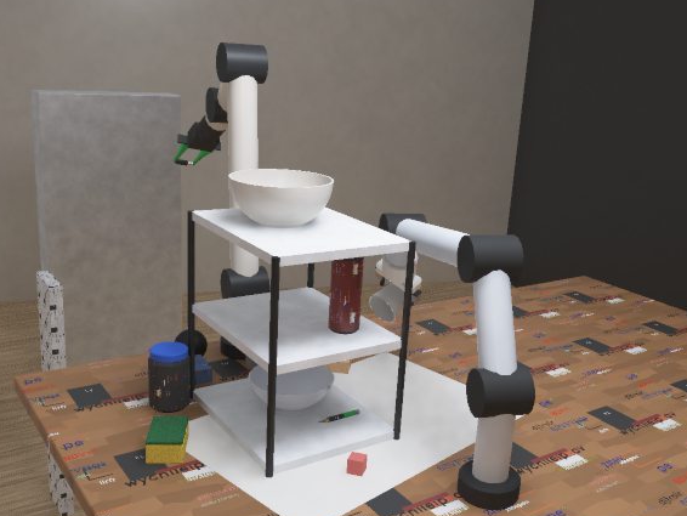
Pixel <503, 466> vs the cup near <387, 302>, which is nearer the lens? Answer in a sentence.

Pixel <503, 466> is nearer.

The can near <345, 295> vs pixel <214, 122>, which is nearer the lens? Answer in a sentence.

The can near <345, 295> is nearer.

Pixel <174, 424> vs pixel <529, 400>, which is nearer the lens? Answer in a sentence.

Pixel <529, 400> is nearer.

